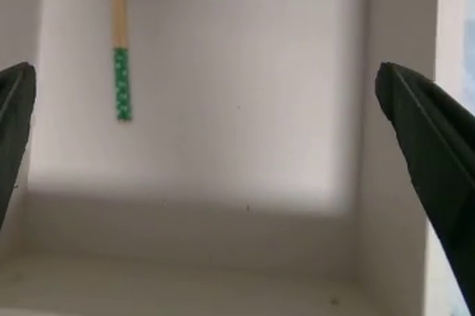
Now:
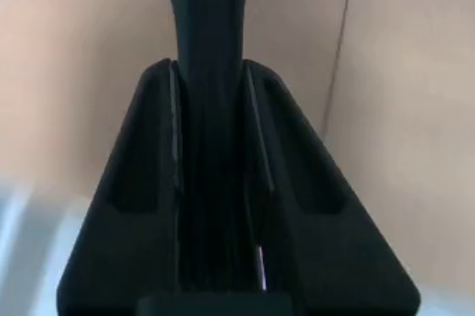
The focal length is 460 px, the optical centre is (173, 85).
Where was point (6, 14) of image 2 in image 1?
out of view
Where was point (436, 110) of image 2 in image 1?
out of view
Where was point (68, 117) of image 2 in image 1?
out of view
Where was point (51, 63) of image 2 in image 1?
out of view
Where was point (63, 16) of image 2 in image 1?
out of view
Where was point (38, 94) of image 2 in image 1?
out of view
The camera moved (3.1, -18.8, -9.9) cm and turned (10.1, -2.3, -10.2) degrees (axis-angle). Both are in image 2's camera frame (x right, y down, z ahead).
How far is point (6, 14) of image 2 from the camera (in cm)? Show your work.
In image 1: out of view, so can't triangulate
Depth ≈ 19.0 cm
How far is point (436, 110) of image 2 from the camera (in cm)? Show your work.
In image 1: out of view, so can't triangulate
Depth ≈ 16.4 cm
